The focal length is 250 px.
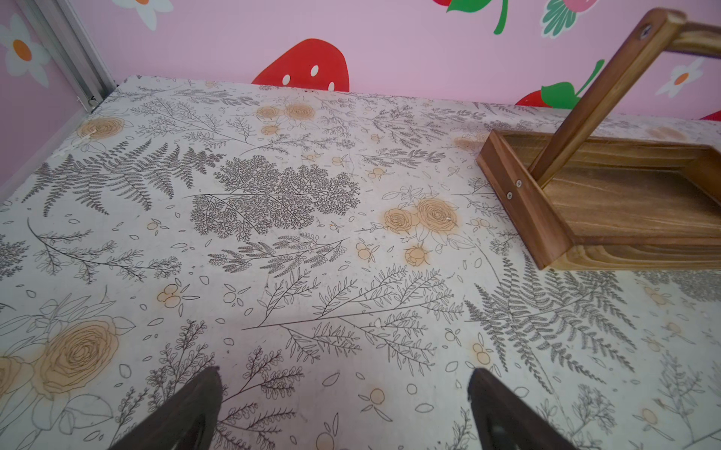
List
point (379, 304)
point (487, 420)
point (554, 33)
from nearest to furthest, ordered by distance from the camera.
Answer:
point (487, 420), point (379, 304), point (554, 33)

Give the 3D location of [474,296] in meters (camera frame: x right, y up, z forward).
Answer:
(0.092, -0.044, 0.189)

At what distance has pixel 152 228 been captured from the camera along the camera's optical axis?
0.200 m

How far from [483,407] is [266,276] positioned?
14.9 cm

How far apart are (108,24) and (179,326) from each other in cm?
40.4

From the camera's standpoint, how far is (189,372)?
14.6cm

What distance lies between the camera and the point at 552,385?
0.157 meters

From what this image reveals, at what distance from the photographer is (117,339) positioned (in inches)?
6.01

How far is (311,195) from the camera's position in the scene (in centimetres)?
23.5

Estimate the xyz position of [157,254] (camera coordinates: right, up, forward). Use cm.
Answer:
(-14.4, -1.4, 18.7)

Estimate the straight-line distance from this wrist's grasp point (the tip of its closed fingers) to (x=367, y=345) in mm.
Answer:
70

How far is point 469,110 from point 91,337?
17.79 inches

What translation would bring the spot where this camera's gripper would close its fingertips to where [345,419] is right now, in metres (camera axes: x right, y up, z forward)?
(-0.003, -0.046, 0.044)

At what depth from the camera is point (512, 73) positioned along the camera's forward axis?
409 millimetres

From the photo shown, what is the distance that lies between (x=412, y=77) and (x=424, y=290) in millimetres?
348

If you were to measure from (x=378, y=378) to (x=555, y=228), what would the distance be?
17.7 cm

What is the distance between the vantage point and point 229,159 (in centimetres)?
25.4

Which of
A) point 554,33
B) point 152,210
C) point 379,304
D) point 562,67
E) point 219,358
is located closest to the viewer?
point 219,358

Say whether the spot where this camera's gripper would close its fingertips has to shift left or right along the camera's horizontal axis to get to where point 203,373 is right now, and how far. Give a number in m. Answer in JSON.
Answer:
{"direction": "left", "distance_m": 0.051}

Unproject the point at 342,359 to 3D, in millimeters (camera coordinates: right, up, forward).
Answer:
(-6, -73, 157)

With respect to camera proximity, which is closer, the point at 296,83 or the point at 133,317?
the point at 133,317

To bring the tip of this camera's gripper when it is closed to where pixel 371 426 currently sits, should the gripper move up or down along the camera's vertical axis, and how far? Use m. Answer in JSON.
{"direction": "down", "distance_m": 0.049}

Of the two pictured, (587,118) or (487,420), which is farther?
(587,118)

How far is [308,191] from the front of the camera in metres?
0.238

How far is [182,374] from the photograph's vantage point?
14.5cm

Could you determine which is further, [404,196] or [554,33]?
[554,33]

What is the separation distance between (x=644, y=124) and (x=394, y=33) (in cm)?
40.9
